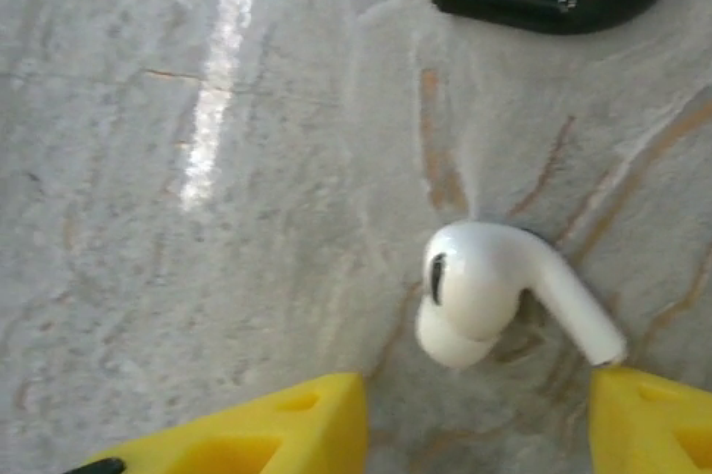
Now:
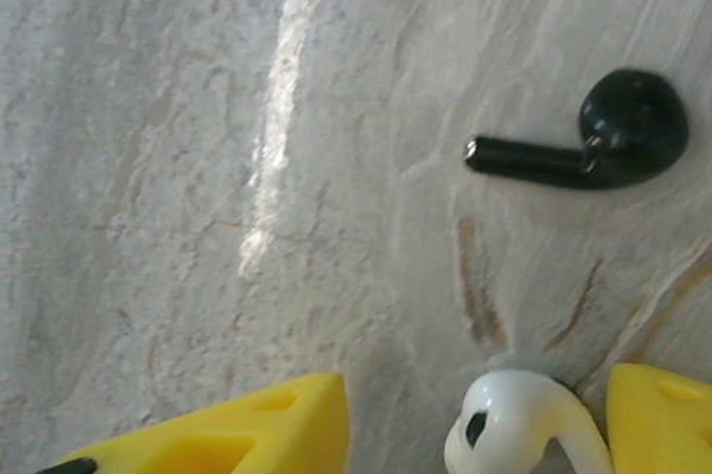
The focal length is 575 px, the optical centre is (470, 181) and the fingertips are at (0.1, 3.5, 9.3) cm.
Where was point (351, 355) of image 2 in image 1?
[297, 223]
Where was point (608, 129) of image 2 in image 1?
out of view
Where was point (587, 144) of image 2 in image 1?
out of view
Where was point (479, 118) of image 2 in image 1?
out of view
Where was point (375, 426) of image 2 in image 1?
[322, 300]
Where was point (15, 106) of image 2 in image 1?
out of view
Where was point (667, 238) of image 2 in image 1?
[644, 94]
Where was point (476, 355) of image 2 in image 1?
[434, 222]
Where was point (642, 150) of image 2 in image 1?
out of view
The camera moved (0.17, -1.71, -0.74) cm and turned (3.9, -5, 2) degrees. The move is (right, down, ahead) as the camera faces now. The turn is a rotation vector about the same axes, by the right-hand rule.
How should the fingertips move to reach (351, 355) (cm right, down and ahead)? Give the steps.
Match in image 1: (297, 223)
Lens distortion: small
With the camera's turn undone = (297, 223) rotated by (-3.9, 5, -2) degrees = (352, 266)
Disparity in y = 266 - 355 = -89 px
Pixels from centre = 266 - 181 = 85 px
Depth = (focal length * move down - pixels from centre * move ahead) / disparity = (575 * (-1.71) - 85 * (-0.74)) / (-89) = (-983.25 - (-62.9)) / (-89) = -920.35 / (-89) = 10.3 cm
Right of the camera = (x - centre x) * depth / focal length = (351 - 470) * 10.3 / 575 = -2.1 cm
Down from the camera = (y - centre y) * depth / focal length = (355 - 181) * 10.3 / 575 = 3.1 cm
From the fingertips = (right, down, depth) - fingertips = (-2.1, 3.1, 10.3) - (0.1, 3.5, 9.3) = (-2.2, -0.4, 1.0) cm
Would the fingertips close on that exact spot? maybe
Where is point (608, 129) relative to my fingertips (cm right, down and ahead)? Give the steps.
Match in image 1: out of view, so can't triangulate
Depth ≈ 8.0 cm
Right of the camera = (x - centre x) * depth / focal length = (608 - 470) * 8.0 / 575 = 1.9 cm
Down from the camera = (y - centre y) * depth / focal length = (129 - 181) * 8.0 / 575 = -0.7 cm
From the fingertips = (right, down, depth) - fingertips = (1.9, -0.7, 8.0) - (0.1, 3.5, 9.3) = (1.8, -4.2, -1.3) cm
Would the fingertips close on that exact spot? no
